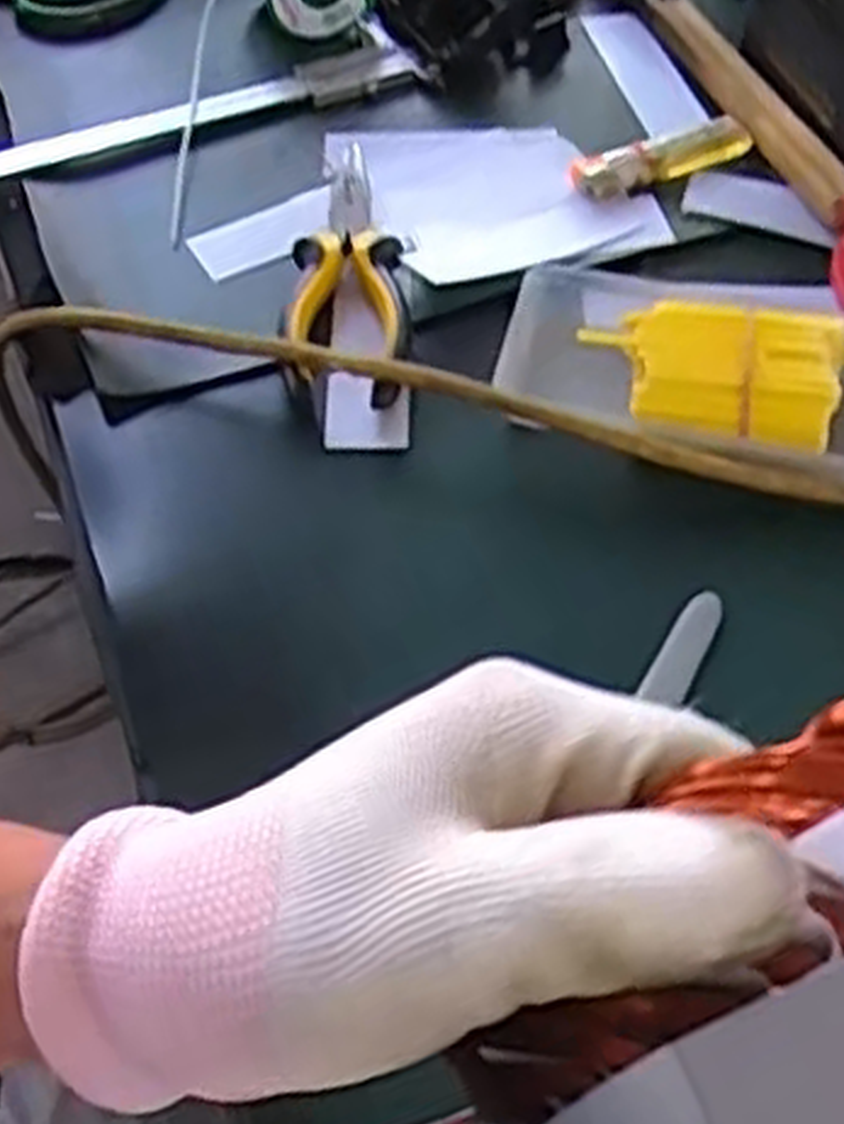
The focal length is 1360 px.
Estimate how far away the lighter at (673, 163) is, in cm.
62.9
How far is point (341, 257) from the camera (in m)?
0.568
